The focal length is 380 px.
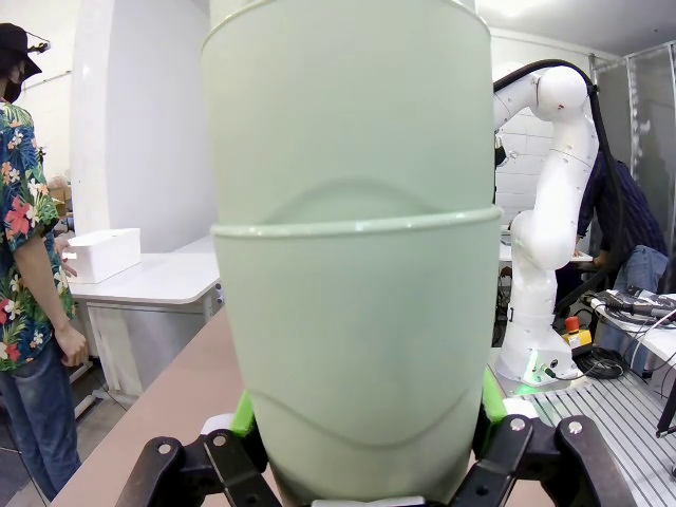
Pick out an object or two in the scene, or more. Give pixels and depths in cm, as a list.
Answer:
- white box (101, 254): 124.4 cm
- side table (160, 276): 131.9 cm

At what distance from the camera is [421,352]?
7.6 cm

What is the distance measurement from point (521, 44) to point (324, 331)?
14.083ft

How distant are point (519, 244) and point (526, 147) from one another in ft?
10.194

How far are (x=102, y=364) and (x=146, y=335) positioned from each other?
0.339 m

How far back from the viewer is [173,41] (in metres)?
2.236

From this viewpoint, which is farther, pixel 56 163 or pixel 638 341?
pixel 56 163

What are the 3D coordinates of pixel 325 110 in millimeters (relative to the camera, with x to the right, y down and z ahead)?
(-2, -27, 65)

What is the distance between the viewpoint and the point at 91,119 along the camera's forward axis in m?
1.584

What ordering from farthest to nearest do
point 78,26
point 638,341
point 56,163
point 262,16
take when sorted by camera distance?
point 56,163
point 78,26
point 638,341
point 262,16

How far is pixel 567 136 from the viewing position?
65.6 centimetres

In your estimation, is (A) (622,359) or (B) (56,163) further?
(B) (56,163)

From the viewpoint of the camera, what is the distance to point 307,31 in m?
0.061

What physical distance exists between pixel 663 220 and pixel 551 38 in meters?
2.127

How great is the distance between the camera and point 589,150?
25.59 inches

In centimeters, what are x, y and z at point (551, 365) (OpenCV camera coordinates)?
(51.7, 25.6, 81.0)

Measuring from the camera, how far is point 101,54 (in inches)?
60.17

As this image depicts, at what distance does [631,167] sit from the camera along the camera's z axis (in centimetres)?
288.0
